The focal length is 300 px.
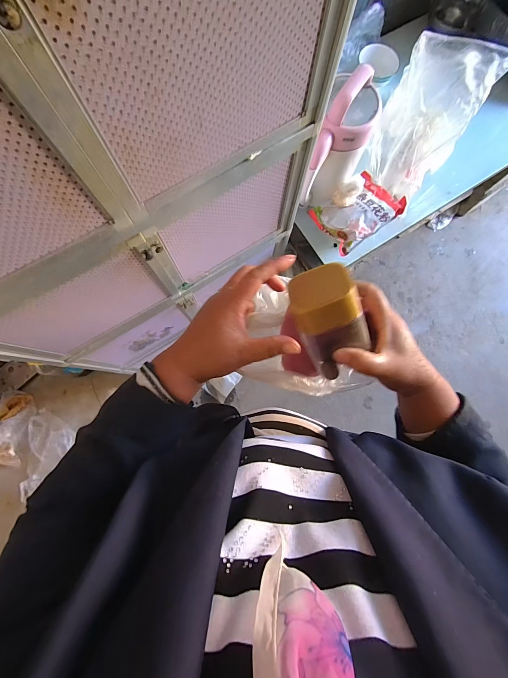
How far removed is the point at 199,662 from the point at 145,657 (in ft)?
0.081

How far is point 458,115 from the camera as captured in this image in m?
0.710

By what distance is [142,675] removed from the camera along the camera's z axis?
0.132 metres

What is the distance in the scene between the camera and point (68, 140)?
0.264 meters

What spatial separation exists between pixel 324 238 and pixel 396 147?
0.944 ft

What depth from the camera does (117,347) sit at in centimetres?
80.2

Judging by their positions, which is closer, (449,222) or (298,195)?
(298,195)

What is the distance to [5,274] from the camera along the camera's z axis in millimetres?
362

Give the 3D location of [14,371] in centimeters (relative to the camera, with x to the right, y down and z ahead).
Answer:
(-116.9, 16.0, 146.6)

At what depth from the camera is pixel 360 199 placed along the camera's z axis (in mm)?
807

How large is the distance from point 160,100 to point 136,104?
0.98 inches

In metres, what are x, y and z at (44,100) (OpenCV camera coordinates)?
(-0.158, -0.180, 0.227)

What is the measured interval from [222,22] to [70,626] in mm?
424

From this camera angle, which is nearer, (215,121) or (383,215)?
(215,121)

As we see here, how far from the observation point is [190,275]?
26.27 inches

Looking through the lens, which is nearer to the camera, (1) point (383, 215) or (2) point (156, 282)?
(2) point (156, 282)

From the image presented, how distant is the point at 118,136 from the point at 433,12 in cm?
135.2

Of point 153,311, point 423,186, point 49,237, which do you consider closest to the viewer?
point 49,237

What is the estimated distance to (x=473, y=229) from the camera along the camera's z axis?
158.5 centimetres

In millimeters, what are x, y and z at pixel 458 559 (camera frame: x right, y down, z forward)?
(135, 145, 198)

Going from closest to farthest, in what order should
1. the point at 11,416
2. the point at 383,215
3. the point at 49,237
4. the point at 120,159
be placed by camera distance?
1. the point at 120,159
2. the point at 49,237
3. the point at 383,215
4. the point at 11,416

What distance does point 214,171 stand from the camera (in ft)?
1.345

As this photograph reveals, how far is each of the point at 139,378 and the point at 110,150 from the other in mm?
228
